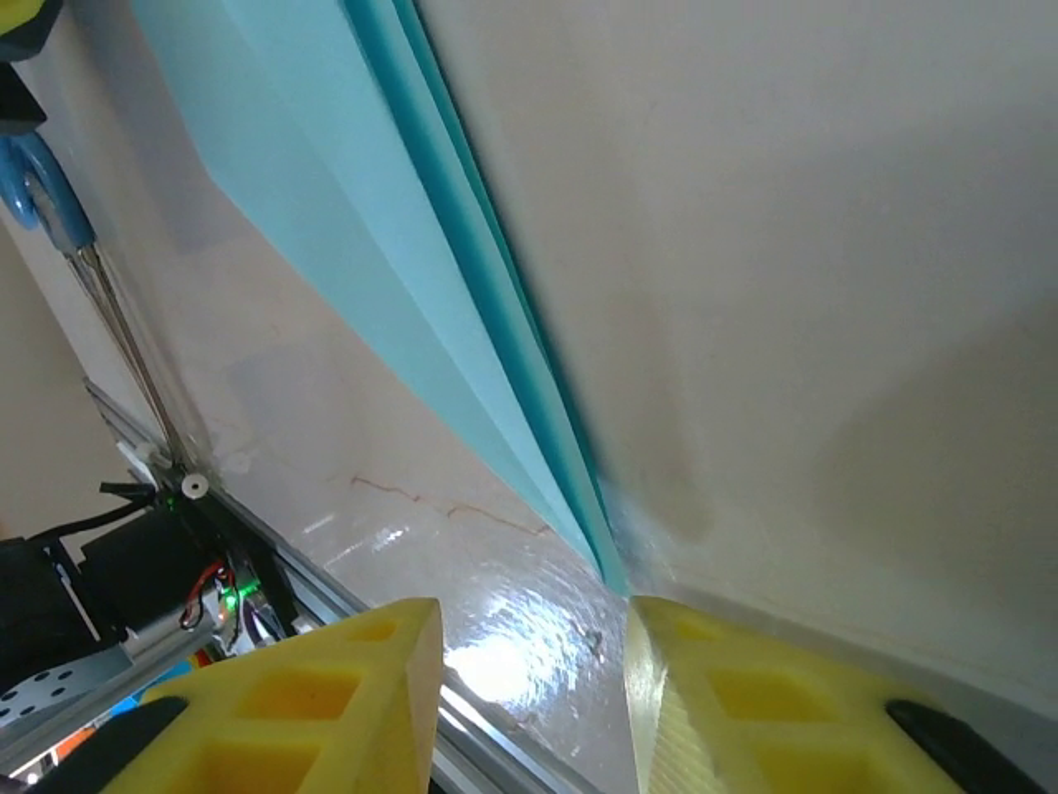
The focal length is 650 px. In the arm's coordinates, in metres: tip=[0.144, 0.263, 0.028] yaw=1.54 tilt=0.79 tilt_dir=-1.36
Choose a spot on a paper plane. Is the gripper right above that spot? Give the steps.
Paper plane: at (381, 248)
Spot straight below the gripper: (598, 572)
Gap right in the image ~ -0.052 m
Gap up in the image ~ 0.037 m
Image right, in the arm's axes = (cos(yaw), sin(yaw)) = (cos(1.54), sin(1.54)) = (0.031, 1.000)
Image up, in the arm's axes = (-sin(yaw), cos(yaw)) = (-1.000, 0.031)
Move = gap right * image right + gap up * image up = -0.052 * (0.031, 1.000) + 0.037 * (-1.000, 0.031) = (-0.039, -0.051) m
Target = tip + move = (0.144, 0.263) + (-0.039, -0.051) = (0.105, 0.212) m
Distance to move = sqrt((-0.039)**2 + (-0.051)**2) = 0.064 m
Lined up (within 0.02 m)? 0.064 >= 0.02, so no
